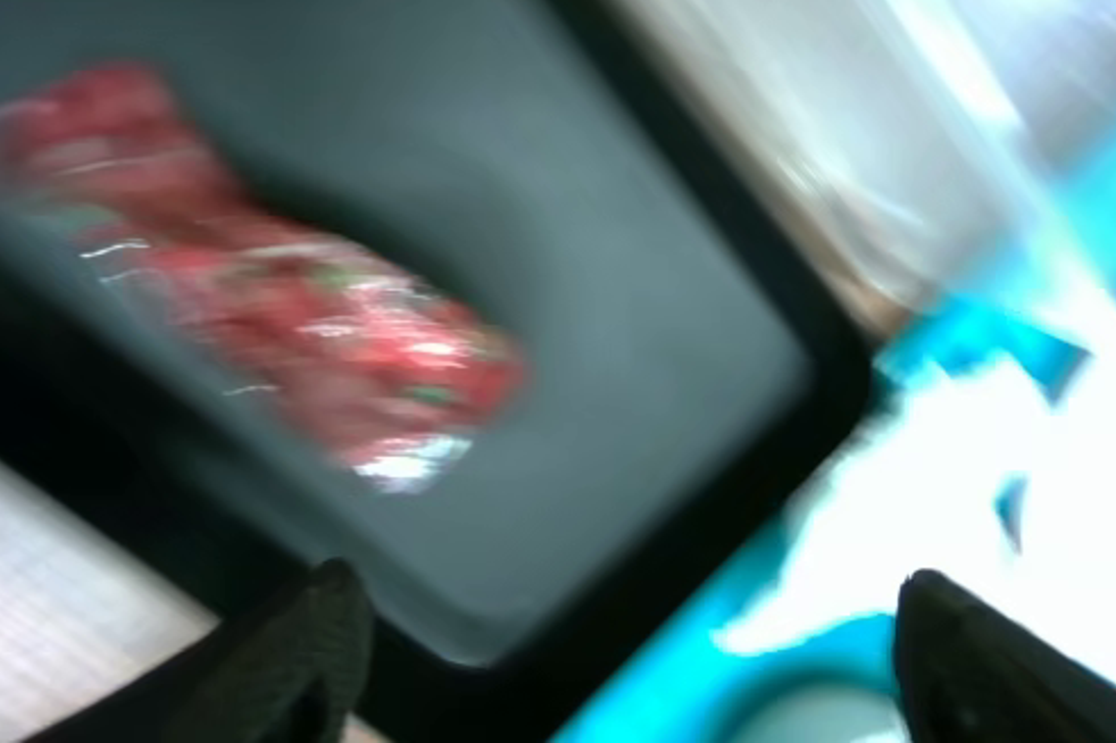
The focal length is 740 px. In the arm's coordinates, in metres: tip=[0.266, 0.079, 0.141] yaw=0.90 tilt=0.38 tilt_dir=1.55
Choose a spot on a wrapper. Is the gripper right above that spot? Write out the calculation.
Wrapper: at (387, 371)
Spot straight below the gripper: (489, 345)
Error right in the image ≈ -0.030 m
Error up in the image ≈ -0.003 m
Image right, in the arm's axes = (cos(yaw), sin(yaw)) = (cos(0.90), sin(0.90)) = (0.622, 0.783)
Image up, in the arm's axes = (-sin(yaw), cos(yaw)) = (-0.783, 0.622)
Move = error right × image right + error up × image up = -0.030 × (0.622, 0.783) + (-0.003) × (-0.783, 0.622) = (-0.016, -0.025) m
Target = tip + move = (0.266, 0.079) + (-0.016, -0.025) = (0.250, 0.054) m
Distance to move = √((-0.016)² + (-0.025)²) = 0.030 m
Lined up (within 0.02 m)? 0.030 ≥ 0.02, so no
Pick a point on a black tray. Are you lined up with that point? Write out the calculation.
Black tray: at (442, 114)
Spot straight below the gripper: (489, 345)
Error right in the image ≈ -0.010 m
Error up in the image ≈ 0.069 m
Image right, in the arm's axes = (cos(yaw), sin(yaw)) = (cos(0.90), sin(0.90)) = (0.622, 0.783)
Image up, in the arm's axes = (-sin(yaw), cos(yaw)) = (-0.783, 0.622)
Move = error right × image right + error up × image up = -0.010 × (0.622, 0.783) + 0.069 × (-0.783, 0.622) = (-0.060, 0.035) m
Target = tip + move = (0.266, 0.079) + (-0.060, 0.035) = (0.206, 0.114) m
Distance to move = √((-0.060)² + 0.035²) = 0.069 m
Lined up (within 0.02 m)? 0.069 ≥ 0.02, so no
